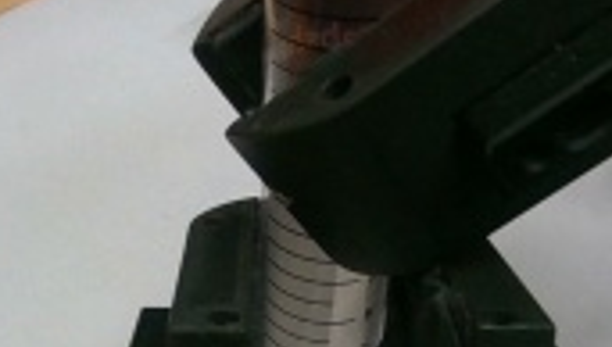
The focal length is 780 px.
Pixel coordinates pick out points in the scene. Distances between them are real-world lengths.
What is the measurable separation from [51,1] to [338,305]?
1.197 ft

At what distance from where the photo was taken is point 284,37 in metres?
0.084

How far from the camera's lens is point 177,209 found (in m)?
0.288

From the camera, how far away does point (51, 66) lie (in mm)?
365

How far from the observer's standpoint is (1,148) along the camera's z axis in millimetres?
317

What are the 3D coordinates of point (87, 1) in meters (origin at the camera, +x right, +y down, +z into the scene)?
(-0.117, -0.091, 0.415)

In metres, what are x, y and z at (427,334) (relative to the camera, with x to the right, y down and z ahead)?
(0.013, 0.018, 0.084)

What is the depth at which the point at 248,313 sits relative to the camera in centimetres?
7.8

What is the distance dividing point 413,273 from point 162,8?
1.134ft

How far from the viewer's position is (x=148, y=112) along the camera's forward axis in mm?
336

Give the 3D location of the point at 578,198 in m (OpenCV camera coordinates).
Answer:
(0.099, 0.010, 0.293)

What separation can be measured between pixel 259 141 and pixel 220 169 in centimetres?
22.8

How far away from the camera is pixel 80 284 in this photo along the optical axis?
258 millimetres

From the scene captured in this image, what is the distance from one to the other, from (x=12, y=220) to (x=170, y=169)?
0.206ft

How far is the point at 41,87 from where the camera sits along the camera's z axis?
0.351m

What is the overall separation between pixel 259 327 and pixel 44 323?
0.600 ft

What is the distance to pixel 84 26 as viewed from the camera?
15.54 inches
